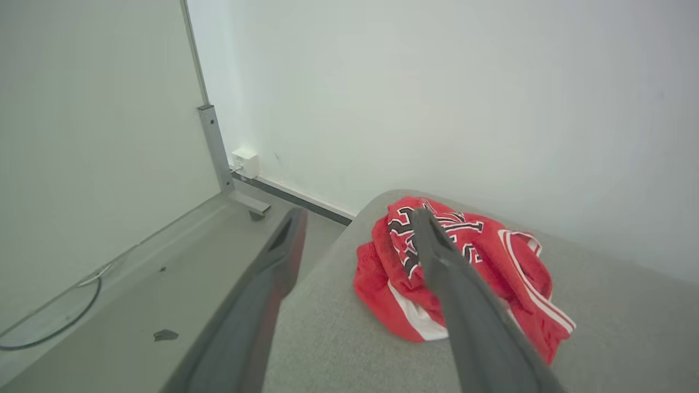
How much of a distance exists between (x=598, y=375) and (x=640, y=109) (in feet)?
1.498

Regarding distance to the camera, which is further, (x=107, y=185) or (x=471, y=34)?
(x=107, y=185)

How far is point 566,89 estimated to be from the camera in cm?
46.8

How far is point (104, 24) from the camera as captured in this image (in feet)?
1.526

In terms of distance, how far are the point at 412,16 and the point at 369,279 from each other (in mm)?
523

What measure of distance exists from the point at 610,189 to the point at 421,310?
0.519 metres

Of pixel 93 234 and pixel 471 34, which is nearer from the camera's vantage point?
pixel 471 34

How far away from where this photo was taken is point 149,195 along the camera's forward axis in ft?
2.156

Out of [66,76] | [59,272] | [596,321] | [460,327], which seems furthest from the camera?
[59,272]

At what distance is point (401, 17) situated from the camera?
0.528 m

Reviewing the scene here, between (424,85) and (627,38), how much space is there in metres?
0.340

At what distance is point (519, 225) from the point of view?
60.8 centimetres

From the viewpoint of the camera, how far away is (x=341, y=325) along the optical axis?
1.026ft

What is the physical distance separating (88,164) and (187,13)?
0.415 metres

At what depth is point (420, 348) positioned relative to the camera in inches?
11.51

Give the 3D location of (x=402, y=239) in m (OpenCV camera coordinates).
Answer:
(0.060, 0.037, 0.299)

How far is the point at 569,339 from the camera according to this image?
1.009 feet

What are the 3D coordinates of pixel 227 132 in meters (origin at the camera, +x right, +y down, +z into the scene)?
(-0.429, -0.263, 0.917)

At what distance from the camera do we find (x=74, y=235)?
21.20 inches

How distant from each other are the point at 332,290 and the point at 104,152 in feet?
1.934

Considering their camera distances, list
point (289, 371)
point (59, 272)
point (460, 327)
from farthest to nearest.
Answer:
point (59, 272)
point (289, 371)
point (460, 327)

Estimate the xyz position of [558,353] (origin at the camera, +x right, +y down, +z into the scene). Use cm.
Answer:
(24.2, 16.9, 29.2)

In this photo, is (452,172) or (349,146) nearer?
(452,172)
